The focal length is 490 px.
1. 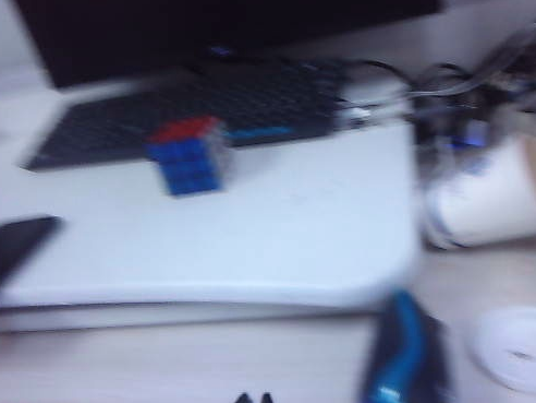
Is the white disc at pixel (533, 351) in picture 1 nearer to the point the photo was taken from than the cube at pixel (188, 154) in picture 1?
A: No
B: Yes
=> B
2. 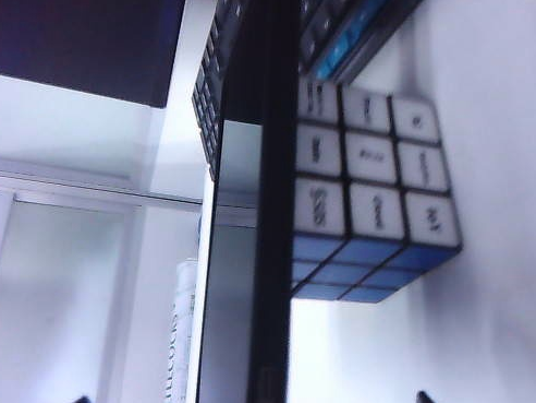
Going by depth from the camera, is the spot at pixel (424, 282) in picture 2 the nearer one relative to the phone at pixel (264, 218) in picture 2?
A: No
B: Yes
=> A
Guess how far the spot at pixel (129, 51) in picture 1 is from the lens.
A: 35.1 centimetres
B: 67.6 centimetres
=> B
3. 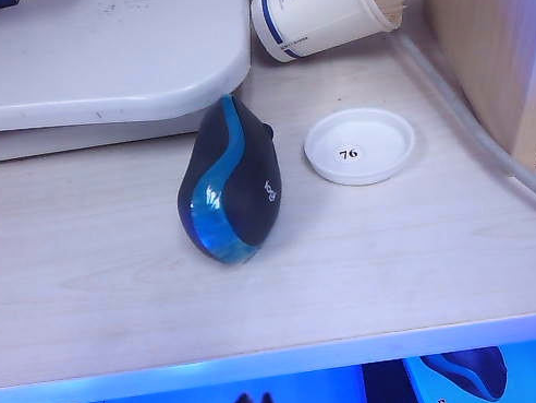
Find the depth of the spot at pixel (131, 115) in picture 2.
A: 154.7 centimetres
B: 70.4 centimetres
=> B
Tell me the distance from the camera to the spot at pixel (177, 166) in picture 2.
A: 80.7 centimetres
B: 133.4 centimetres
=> A
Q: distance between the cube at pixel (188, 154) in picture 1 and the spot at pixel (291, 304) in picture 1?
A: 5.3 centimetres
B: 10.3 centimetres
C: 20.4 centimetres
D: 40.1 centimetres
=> C
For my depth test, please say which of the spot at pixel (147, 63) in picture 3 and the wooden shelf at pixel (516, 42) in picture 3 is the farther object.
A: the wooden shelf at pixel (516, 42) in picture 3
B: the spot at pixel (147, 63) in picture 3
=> B
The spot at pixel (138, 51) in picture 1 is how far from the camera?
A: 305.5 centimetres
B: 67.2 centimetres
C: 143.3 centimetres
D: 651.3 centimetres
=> B
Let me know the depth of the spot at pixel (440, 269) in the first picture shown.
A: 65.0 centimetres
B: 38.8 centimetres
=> B
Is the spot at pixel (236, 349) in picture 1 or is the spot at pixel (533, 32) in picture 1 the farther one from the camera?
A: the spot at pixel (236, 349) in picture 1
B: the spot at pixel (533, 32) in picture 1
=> B
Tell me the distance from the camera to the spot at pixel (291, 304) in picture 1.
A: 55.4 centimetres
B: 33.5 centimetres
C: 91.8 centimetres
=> B
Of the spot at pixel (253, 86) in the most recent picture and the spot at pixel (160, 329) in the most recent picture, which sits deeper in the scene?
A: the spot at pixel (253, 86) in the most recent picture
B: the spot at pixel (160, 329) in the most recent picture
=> A
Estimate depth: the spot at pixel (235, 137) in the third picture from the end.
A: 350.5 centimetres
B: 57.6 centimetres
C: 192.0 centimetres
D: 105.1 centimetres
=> B
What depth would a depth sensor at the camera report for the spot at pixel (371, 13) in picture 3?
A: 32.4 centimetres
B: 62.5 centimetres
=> A
